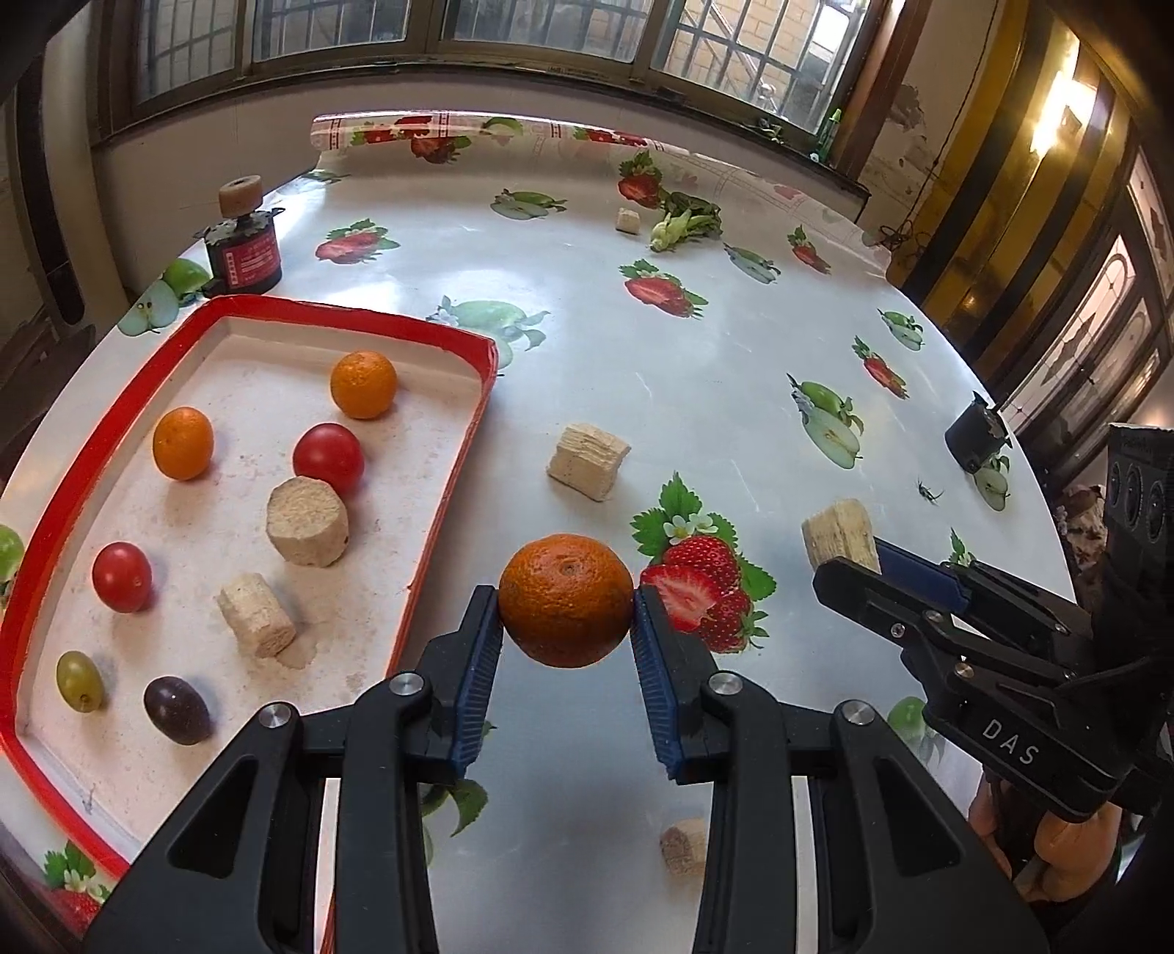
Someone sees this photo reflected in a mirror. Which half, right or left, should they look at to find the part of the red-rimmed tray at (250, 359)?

right

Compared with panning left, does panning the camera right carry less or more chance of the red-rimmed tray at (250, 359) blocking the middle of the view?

less

